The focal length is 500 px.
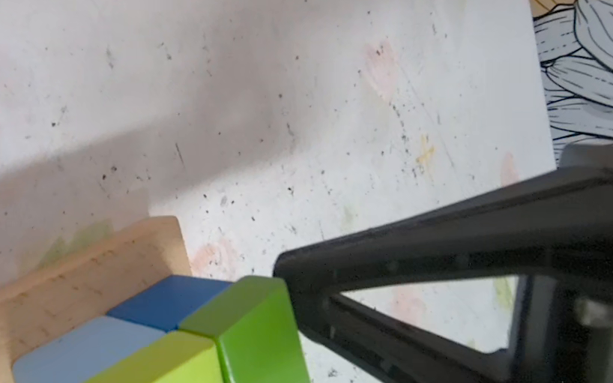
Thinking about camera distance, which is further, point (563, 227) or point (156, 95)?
point (156, 95)

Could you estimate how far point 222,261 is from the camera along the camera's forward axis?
0.661 ft

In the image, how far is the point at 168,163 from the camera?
180mm

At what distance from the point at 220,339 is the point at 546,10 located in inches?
23.85

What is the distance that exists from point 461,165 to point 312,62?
0.174 metres

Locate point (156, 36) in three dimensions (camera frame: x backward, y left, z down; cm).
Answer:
(-17.8, 5.4, -5.4)

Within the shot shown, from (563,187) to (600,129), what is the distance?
1.806ft

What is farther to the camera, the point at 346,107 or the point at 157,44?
the point at 346,107

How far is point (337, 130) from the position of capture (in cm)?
27.5

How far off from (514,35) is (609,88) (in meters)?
0.176

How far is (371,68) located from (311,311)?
0.607 feet

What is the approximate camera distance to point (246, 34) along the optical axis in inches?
8.66

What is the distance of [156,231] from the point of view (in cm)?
15.7

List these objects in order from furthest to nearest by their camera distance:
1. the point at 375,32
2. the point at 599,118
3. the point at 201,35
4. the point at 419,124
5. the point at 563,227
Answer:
the point at 599,118 > the point at 419,124 > the point at 375,32 > the point at 201,35 > the point at 563,227

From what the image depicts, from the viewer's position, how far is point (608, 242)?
123mm

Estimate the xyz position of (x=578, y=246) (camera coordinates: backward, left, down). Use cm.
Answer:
(-12.5, -5.0, 1.0)

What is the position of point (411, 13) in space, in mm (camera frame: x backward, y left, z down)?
(-349, -58, -103)

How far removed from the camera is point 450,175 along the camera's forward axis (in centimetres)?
38.3

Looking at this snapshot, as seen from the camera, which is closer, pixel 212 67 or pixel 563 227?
pixel 563 227

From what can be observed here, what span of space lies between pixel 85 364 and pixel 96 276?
0.106ft

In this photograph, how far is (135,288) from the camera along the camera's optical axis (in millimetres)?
148

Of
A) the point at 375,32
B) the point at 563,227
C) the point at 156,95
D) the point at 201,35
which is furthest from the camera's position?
the point at 375,32

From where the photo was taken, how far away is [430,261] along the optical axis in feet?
0.444
